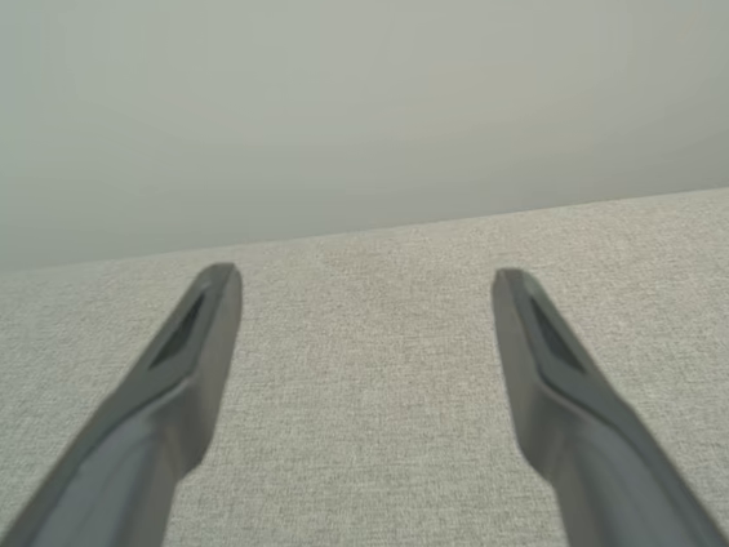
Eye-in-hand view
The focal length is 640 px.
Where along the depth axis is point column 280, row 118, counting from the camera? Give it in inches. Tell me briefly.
Relative to the camera, point column 280, row 118 sits at a depth of 25.2 inches.
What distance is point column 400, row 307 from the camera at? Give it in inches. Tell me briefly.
The estimated depth of point column 400, row 307 from the camera is 14.4 inches.
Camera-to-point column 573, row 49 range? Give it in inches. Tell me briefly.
Looking through the camera, point column 573, row 49 is about 22.2 inches away.
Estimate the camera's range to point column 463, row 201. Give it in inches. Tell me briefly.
The camera is separated from point column 463, row 201 by 26.2 inches.
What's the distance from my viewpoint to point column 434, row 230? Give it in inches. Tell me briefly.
The estimated depth of point column 434, row 230 from the camera is 18.3 inches.
